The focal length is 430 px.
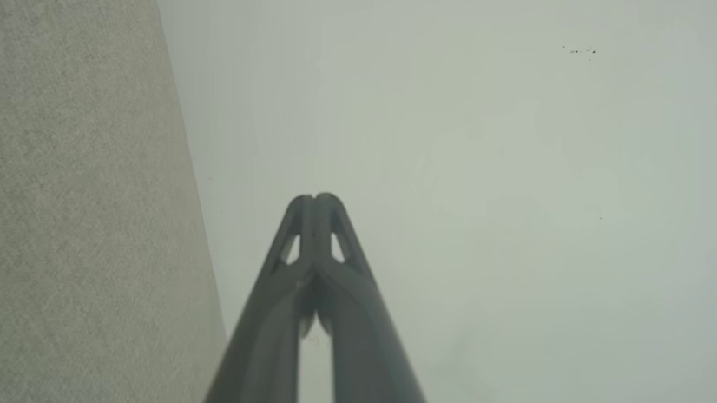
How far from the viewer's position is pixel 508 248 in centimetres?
70.3

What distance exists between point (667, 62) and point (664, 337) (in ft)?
1.649

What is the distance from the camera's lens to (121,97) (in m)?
0.265

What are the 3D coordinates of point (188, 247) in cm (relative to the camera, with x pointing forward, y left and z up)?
(39.2, 15.8, -4.3)

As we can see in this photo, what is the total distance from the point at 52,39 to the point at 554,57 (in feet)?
1.774

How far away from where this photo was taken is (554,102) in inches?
22.66

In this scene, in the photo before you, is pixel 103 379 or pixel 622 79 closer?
pixel 103 379

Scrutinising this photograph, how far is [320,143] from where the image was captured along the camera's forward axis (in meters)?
0.603

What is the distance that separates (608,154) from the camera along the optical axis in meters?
0.615

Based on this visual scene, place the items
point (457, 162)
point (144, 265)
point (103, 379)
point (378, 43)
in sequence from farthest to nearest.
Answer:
1. point (457, 162)
2. point (378, 43)
3. point (144, 265)
4. point (103, 379)

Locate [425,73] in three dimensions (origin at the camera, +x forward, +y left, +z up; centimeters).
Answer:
(55.3, -8.8, 16.8)

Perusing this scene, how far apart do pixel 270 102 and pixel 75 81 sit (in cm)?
36.5

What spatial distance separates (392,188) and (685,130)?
15.98 inches

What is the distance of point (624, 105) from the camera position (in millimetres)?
576

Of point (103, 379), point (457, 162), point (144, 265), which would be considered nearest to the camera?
point (103, 379)

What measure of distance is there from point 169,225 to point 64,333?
14.2 cm

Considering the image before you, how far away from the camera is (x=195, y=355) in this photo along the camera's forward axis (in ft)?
1.351

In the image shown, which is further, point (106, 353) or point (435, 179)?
point (435, 179)

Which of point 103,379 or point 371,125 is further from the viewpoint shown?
point 371,125

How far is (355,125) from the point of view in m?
0.589

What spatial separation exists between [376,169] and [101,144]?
16.77 inches

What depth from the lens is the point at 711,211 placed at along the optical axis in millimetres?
656

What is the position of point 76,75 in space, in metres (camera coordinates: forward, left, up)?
(0.216, 0.152, 0.068)
